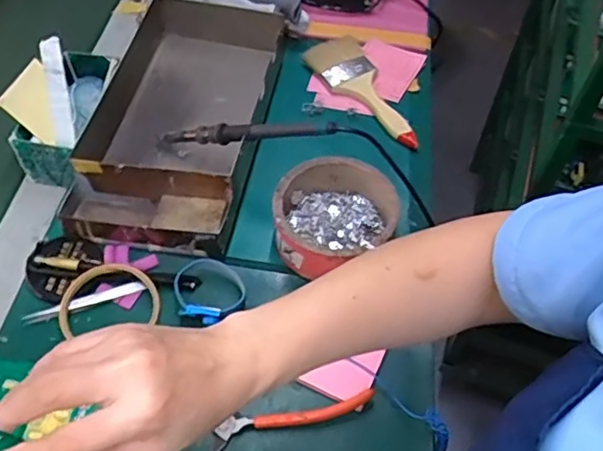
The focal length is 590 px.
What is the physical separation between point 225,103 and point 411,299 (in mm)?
435

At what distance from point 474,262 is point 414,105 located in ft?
1.400

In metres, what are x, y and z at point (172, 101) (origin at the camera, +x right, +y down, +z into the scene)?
(-0.154, -0.149, 0.721)

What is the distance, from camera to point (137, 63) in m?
0.776

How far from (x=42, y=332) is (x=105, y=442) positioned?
0.321 m

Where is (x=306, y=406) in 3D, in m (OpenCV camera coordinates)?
(0.005, 0.156, 0.516)

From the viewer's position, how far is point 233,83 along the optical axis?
722mm

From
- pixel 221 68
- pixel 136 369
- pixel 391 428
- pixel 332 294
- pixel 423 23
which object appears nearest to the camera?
pixel 136 369

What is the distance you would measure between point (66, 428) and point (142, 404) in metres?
0.033

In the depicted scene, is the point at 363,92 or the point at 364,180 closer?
the point at 364,180

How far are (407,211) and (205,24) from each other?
371mm

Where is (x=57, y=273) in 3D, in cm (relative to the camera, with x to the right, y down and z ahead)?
(-22.9, 4.4, 57.4)

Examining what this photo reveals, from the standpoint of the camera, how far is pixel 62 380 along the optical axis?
0.903 feet

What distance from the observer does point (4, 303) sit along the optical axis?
562mm

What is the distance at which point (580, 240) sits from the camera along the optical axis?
0.964ft

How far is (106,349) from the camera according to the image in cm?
28.7

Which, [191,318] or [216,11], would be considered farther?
[216,11]

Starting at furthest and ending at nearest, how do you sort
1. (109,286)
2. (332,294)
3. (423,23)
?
(423,23) → (109,286) → (332,294)

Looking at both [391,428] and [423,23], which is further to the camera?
[423,23]

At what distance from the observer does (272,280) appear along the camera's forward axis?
59.1 cm

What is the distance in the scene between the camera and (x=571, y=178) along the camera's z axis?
2.545ft

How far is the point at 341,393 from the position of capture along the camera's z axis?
525mm

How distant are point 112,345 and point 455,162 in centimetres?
173.6
